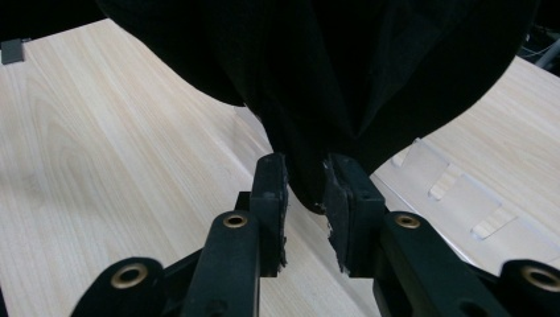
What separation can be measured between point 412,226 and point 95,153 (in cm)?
28.4

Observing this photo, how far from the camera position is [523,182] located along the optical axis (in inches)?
10.87

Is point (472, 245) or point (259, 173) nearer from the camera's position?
point (259, 173)

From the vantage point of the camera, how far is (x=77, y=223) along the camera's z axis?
228 millimetres

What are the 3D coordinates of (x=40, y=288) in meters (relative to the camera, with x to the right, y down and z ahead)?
(-0.168, 0.092, 0.201)

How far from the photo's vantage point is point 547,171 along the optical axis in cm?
28.6

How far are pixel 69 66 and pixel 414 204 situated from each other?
39.6 cm

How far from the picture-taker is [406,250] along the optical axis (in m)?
0.06

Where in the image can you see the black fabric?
(311, 99)

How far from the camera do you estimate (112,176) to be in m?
0.25

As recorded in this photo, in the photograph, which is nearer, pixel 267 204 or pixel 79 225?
pixel 267 204

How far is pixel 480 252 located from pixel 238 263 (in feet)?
0.78

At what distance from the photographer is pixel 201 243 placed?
0.739 feet

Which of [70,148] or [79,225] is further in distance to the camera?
[70,148]

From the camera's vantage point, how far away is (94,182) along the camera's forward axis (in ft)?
0.82

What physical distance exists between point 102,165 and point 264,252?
24.0 centimetres

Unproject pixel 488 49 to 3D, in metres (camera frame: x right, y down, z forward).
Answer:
(0.122, -0.064, 0.166)

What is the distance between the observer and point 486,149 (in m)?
0.30
